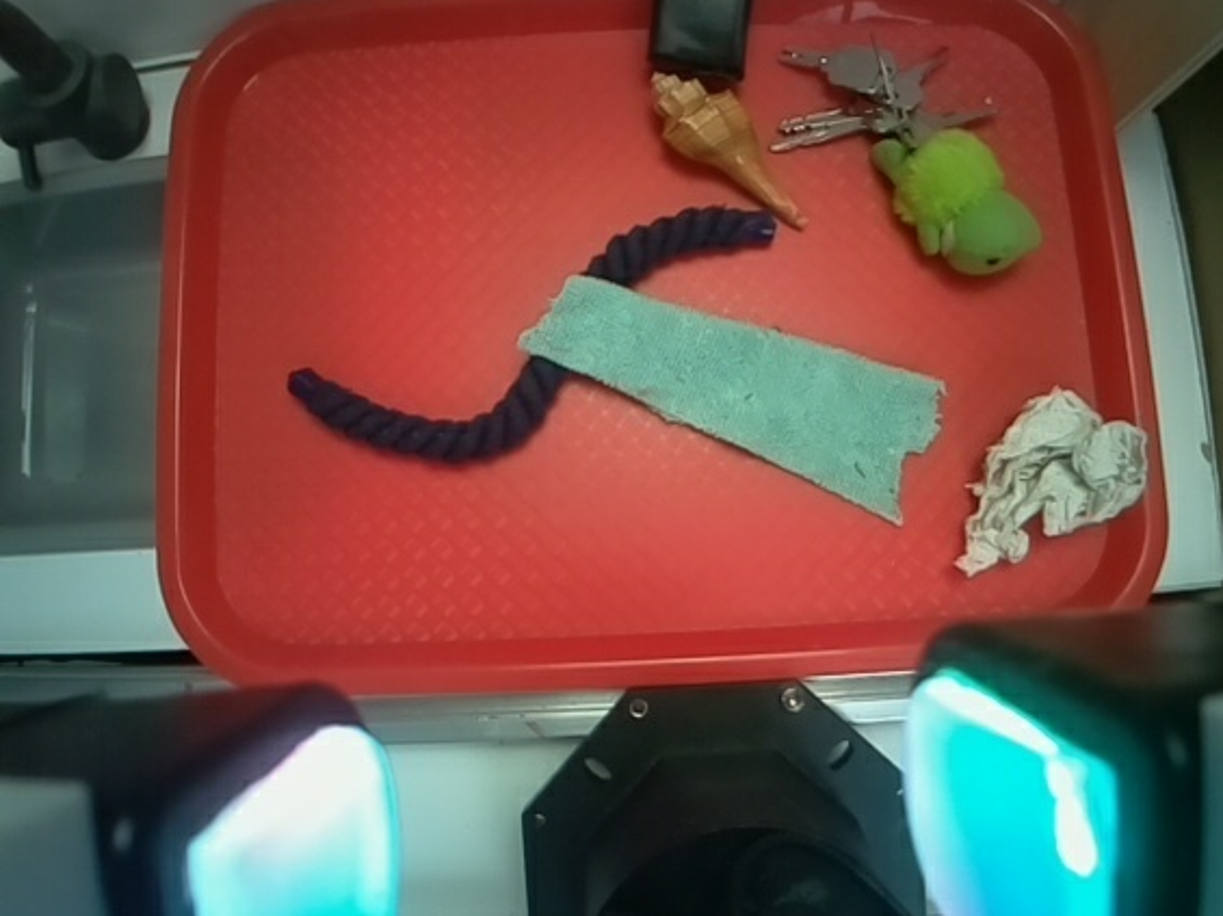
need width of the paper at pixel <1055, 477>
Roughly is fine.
Measured across, the paper at pixel <1055, 477> comes to 66 millimetres.
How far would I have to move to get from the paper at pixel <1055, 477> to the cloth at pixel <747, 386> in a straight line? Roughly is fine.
Between the paper at pixel <1055, 477> and the cloth at pixel <747, 386>, the distance is 124 millimetres.
